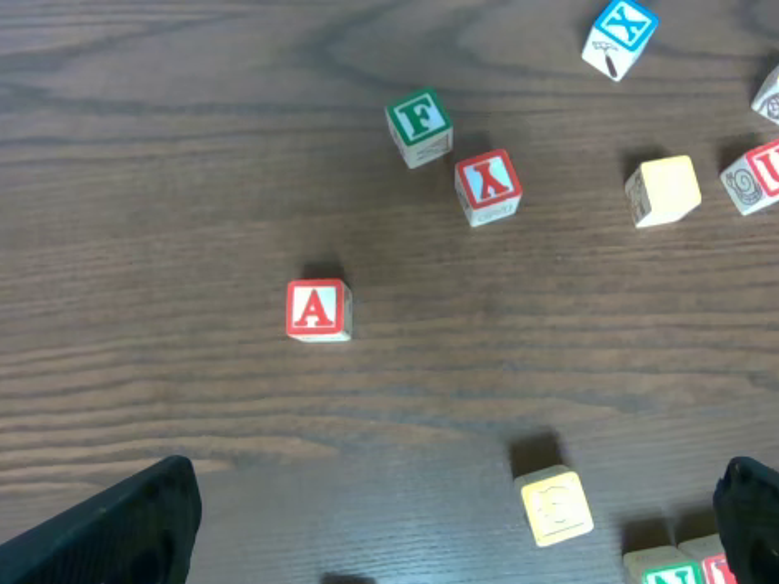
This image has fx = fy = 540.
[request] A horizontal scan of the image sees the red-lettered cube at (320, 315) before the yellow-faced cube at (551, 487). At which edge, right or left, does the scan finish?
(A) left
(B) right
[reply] (B) right
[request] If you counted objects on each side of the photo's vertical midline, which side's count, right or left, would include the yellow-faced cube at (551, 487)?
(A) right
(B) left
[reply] (A) right
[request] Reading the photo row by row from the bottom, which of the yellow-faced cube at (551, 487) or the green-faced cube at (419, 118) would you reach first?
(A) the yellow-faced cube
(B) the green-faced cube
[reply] (A) the yellow-faced cube
